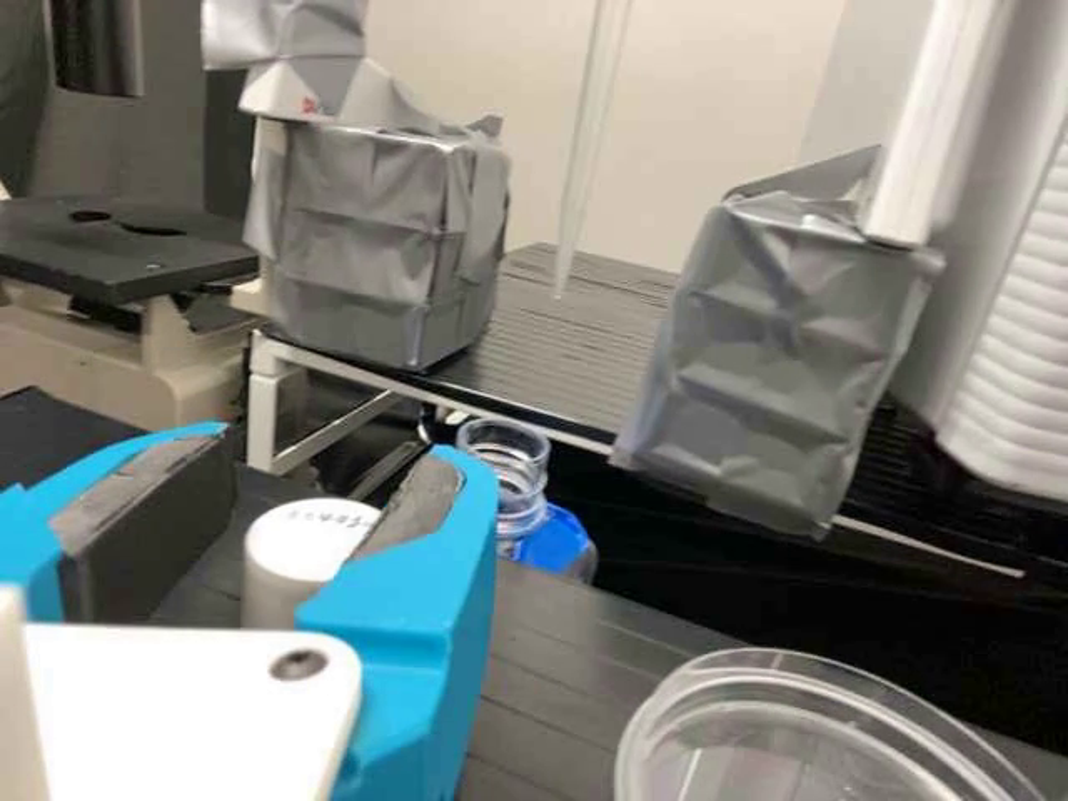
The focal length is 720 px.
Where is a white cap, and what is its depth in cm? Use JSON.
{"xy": [297, 543], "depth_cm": 18.3}
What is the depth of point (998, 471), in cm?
25.6
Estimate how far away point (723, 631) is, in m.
0.52
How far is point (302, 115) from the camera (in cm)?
34.1
